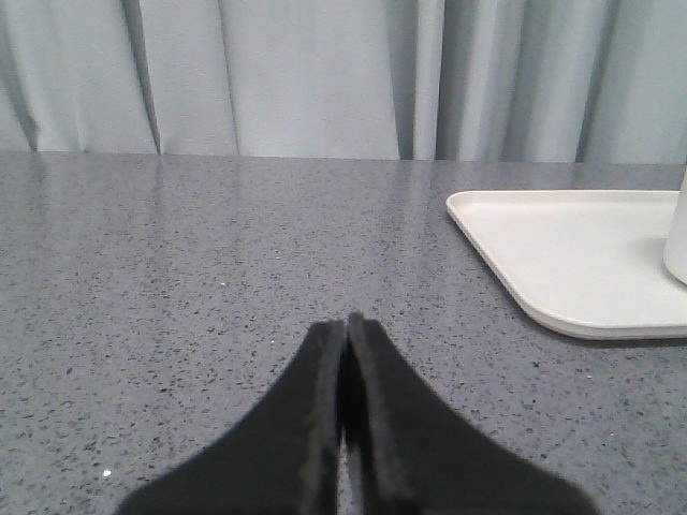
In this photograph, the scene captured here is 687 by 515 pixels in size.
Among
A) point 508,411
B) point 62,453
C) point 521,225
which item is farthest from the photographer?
point 521,225

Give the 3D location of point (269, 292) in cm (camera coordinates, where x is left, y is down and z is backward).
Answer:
(4.5, 3.5, -31.6)

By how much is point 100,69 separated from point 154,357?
413mm

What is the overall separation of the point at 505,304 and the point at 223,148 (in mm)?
398

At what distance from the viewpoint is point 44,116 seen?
57.7 centimetres

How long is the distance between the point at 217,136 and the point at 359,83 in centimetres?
17.0

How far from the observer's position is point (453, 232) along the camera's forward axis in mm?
414

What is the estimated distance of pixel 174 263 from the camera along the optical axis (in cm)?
34.8

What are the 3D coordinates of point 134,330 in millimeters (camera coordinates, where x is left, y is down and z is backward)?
(109, 51, -275)

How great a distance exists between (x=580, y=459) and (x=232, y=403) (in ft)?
0.460

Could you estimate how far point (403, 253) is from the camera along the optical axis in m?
0.373

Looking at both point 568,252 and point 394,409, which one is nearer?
point 394,409

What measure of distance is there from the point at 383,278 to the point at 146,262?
15.7 centimetres

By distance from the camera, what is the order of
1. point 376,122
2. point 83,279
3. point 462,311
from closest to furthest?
point 462,311, point 83,279, point 376,122

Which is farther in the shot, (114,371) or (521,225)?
(521,225)

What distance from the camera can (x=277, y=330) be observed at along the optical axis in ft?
0.913

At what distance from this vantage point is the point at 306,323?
0.286 meters

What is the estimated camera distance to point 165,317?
0.944 feet

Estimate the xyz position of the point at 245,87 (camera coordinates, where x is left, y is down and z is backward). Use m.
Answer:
(0.108, -0.159, -0.575)

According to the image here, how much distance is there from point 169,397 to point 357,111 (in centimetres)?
42.9

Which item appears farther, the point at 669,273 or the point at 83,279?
the point at 669,273

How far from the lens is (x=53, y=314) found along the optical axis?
287 mm

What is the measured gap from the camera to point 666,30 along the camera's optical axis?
0.588m
